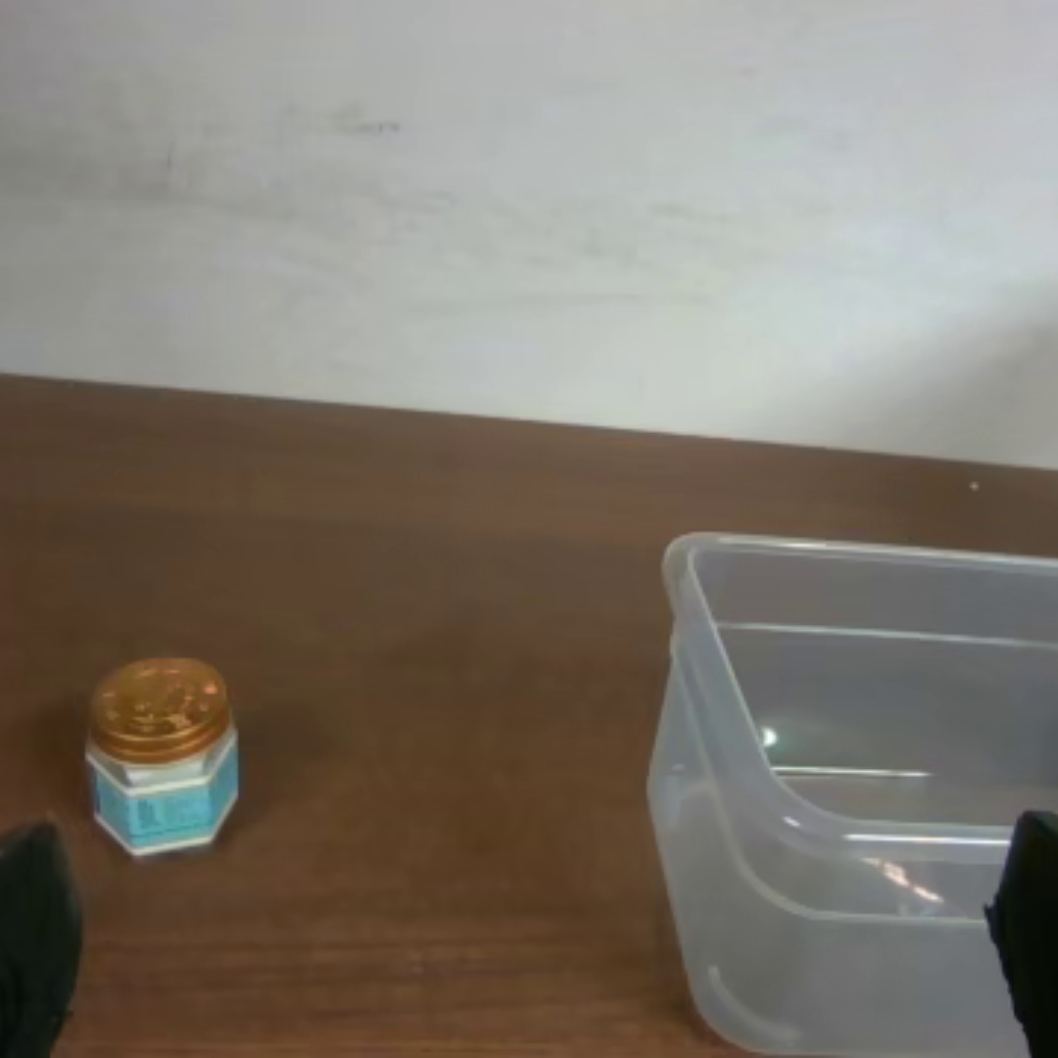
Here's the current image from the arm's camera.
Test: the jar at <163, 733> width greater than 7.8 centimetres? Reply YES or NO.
NO
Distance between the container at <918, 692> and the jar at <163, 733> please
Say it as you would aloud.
twenty-six centimetres
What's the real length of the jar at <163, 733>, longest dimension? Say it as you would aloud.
six centimetres
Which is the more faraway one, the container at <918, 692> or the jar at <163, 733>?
the container
